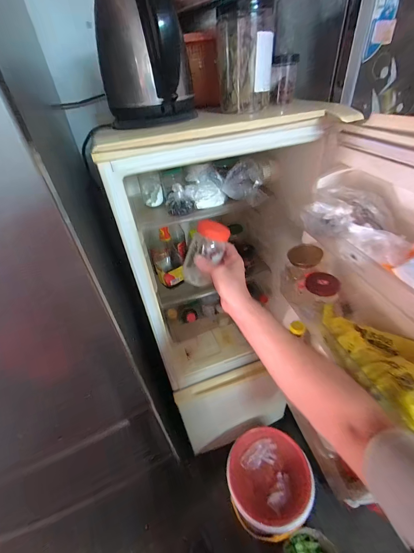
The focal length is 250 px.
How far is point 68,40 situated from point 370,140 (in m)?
0.785

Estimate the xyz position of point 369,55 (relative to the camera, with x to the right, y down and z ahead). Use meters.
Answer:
(0.418, -0.568, 0.648)

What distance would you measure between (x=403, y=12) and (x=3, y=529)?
1.997 m

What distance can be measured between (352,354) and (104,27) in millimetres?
674

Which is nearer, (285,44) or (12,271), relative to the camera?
(285,44)

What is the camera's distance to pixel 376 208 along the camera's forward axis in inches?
15.90

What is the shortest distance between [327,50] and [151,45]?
0.569 meters

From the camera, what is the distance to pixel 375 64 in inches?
26.34

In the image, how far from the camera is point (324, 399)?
1.151ft

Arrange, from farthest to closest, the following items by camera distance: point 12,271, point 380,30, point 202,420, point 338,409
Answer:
point 202,420
point 12,271
point 380,30
point 338,409

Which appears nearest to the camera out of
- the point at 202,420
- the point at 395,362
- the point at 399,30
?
the point at 395,362

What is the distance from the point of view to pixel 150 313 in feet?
2.185

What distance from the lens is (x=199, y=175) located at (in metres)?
0.764

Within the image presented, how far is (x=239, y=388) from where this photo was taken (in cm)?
130.3

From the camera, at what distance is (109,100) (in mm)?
465

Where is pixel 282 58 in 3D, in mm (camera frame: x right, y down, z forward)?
(152, -437, 506)

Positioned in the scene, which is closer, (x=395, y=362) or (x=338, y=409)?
(x=338, y=409)

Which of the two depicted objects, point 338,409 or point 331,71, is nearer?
point 338,409

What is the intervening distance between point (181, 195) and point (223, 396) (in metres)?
1.053

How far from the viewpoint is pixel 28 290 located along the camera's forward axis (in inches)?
41.86

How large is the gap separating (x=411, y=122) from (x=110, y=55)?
0.506m

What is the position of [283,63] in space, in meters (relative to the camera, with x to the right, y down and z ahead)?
(0.154, -0.431, 0.510)

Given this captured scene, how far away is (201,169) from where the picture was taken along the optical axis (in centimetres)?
76.6
